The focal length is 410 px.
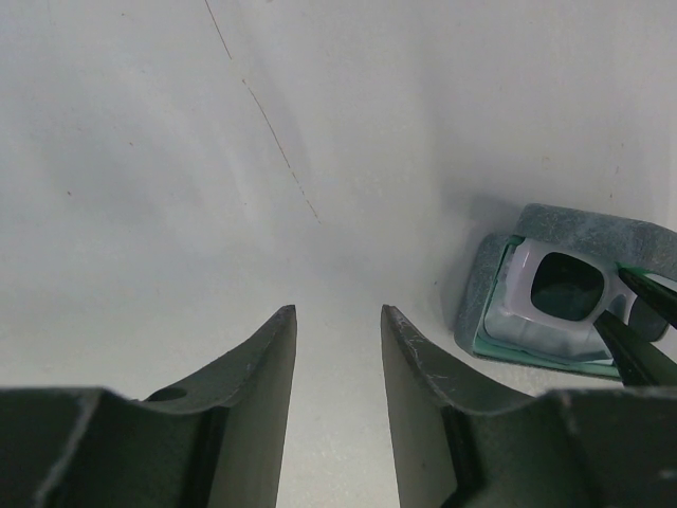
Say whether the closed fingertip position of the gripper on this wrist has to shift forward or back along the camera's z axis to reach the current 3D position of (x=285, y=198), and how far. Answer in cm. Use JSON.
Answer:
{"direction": "forward", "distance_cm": 2.3}

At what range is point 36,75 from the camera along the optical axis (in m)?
0.134

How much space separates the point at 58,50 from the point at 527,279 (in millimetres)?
211

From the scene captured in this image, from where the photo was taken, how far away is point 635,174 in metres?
0.243

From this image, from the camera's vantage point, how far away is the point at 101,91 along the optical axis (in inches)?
5.57

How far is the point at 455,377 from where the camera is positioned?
82 millimetres

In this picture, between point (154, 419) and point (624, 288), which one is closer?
point (154, 419)

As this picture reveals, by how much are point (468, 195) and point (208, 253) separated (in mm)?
126

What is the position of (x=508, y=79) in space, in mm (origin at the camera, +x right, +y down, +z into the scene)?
(82, -87, 198)

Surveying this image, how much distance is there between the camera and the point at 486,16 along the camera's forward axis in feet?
0.612

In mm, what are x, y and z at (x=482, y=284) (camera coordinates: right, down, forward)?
(70, 12, 203)

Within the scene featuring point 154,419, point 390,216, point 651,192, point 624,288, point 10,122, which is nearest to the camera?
point 154,419

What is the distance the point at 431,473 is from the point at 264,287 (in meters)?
0.123

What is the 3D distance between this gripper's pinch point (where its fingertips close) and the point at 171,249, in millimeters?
69

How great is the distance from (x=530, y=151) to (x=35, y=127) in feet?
0.707

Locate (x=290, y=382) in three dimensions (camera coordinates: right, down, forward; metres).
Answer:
(-0.016, 0.038, 0.128)

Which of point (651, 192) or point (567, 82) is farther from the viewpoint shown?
point (651, 192)

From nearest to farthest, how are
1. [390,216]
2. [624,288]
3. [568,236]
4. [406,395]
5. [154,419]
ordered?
[154,419] → [406,395] → [568,236] → [390,216] → [624,288]

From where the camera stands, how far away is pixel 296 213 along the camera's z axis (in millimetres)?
176

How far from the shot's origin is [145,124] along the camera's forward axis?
0.488 feet

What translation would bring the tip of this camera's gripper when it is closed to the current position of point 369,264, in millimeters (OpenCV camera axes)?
(15, -15, 44)

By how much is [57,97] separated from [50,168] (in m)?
0.024

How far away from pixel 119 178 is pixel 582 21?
9.08 inches

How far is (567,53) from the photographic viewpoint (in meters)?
0.207

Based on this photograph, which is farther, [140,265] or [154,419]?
[140,265]

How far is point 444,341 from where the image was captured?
0.217 metres

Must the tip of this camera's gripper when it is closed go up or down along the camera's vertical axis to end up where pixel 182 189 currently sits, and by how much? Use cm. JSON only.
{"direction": "up", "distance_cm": 4.4}
